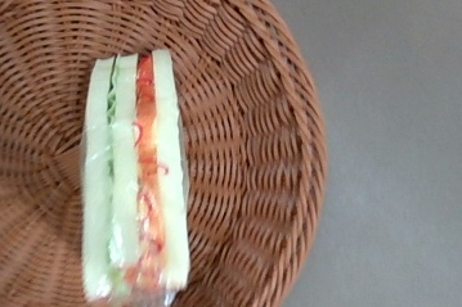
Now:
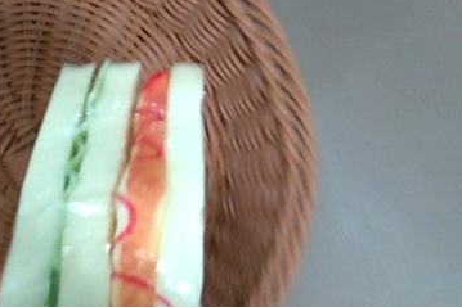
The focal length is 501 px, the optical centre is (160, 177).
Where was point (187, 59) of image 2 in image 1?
[207, 60]
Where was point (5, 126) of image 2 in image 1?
[55, 129]
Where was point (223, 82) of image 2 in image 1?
[240, 78]
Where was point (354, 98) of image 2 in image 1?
[352, 86]
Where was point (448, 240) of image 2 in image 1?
[443, 205]
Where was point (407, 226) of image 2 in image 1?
[406, 195]
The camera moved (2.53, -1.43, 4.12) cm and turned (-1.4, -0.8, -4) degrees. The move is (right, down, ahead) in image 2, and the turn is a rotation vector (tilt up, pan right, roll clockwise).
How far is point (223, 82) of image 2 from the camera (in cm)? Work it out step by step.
Same point in image 1: (240, 78)
Lens distortion: small
With the camera's turn undone = (240, 78) rotated by (1.4, 0.8, 4) degrees = (255, 71)
Disparity in x = 255 - 223 = 32 px
Pixels from centre = 255 - 160 = 95 px
Depth = (focal length * move right - pixels from centre * move ahead) / disparity = (501 * 2.53 - 95 * 4.12) / 32 = (1267.53 - 391.4) / 32 = 876.13 / 32 = 27.4 cm
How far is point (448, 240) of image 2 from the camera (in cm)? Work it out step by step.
Same point in image 1: (443, 205)
Lens distortion: small
With the camera's turn undone = (443, 205) rotated by (1.4, 0.8, 4) degrees = (450, 213)
Disparity in y = 213 - 240 = -27 px
Pixels from centre = 213 - 177 = 36 px
Depth = (focal length * move down - pixels from centre * move ahead) / disparity = (501 * (-1.43) - 36 * 4.12) / (-27) = (-716.43 - 148.32) / (-27) = -864.75 / (-27) = 32.0 cm
